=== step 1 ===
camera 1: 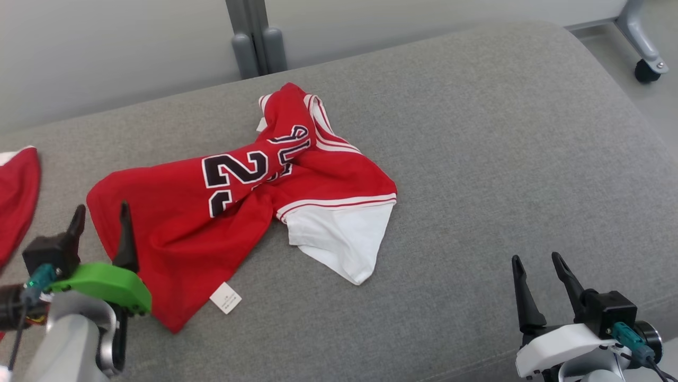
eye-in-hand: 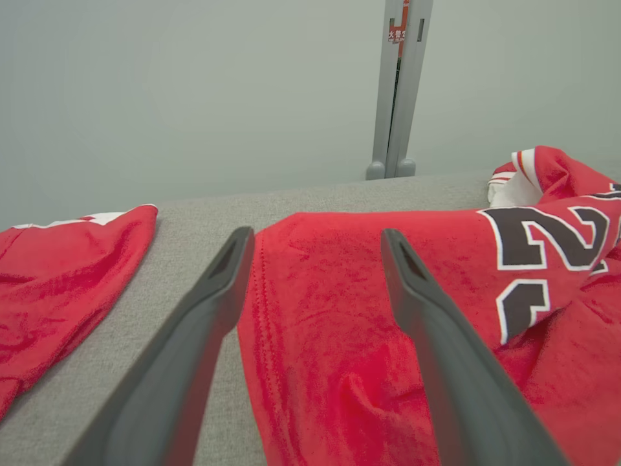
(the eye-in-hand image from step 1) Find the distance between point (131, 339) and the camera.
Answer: Close to 21.2 centimeters.
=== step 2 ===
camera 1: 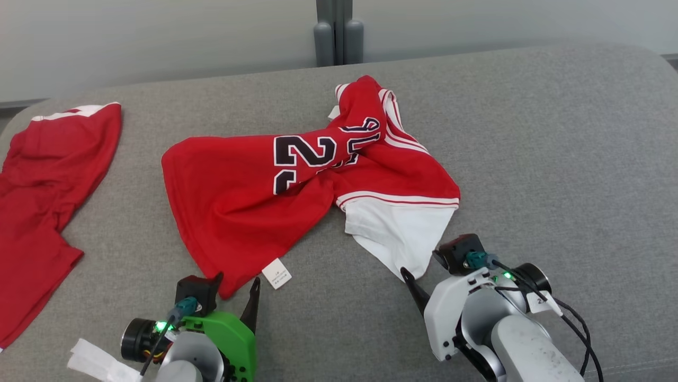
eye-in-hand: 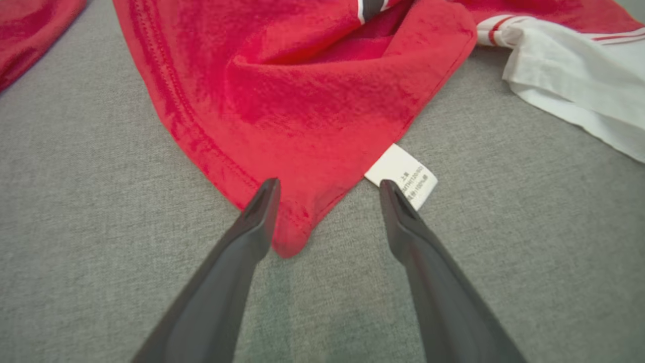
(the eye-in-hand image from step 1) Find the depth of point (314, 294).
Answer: The depth is 16.4 centimeters.
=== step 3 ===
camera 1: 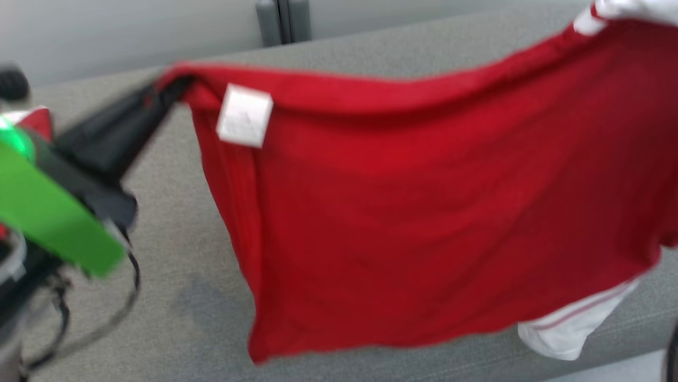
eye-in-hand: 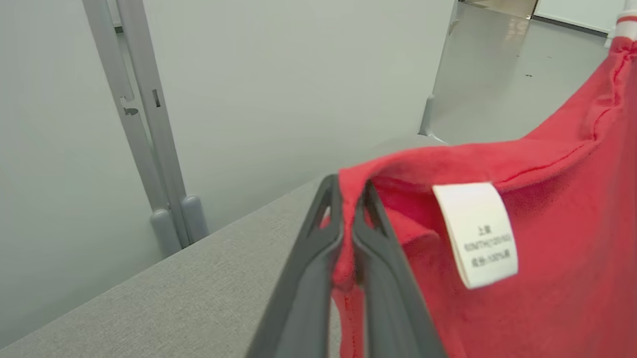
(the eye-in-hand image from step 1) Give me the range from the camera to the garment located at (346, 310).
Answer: It's roughly 16.9 centimeters from the lens.
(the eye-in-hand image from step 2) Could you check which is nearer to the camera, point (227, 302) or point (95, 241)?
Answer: Looks like point (227, 302).
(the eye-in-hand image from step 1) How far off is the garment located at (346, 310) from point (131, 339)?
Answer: I get 15.0 centimeters.
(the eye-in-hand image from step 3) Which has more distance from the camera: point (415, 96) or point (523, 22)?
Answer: Point (523, 22).
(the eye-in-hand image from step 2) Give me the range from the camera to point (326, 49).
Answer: 16.1 centimeters.
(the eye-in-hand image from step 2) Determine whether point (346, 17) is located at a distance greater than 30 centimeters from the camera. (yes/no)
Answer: no
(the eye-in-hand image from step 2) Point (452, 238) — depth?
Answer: That's 12.2 centimeters.
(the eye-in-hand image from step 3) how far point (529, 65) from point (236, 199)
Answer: My estimate is 242.2 centimeters.
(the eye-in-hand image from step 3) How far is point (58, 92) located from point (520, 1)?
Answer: Best guess: 471.7 centimeters.
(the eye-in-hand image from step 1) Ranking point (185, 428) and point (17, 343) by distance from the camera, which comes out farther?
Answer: Point (17, 343) is farther.
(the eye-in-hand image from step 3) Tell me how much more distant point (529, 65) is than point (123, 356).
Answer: Estimated 196.1 centimeters.
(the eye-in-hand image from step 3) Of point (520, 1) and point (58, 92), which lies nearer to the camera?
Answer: Point (58, 92), it seems.
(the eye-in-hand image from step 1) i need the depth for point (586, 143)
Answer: Roughly 69.3 centimeters.
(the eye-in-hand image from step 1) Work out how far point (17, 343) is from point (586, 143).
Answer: Around 99.4 centimeters.
